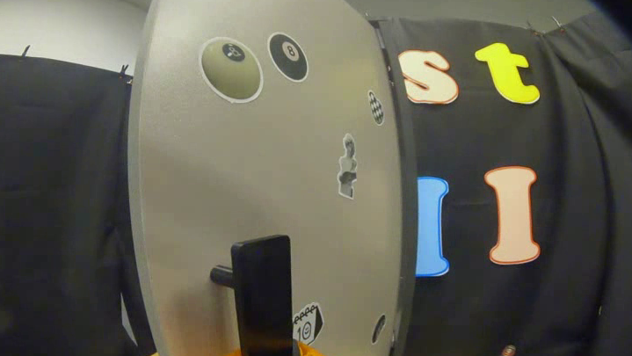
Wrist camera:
quick q: pixel (91, 131) farther from cam than pixel (61, 276)? Answer yes or no.
Yes.
Check whether the distance from the camera to pixel (79, 272) is below 0.3 m. Answer yes or no.
No.
What's the z-distance of pixel (471, 345) from the camera in meters?
0.499
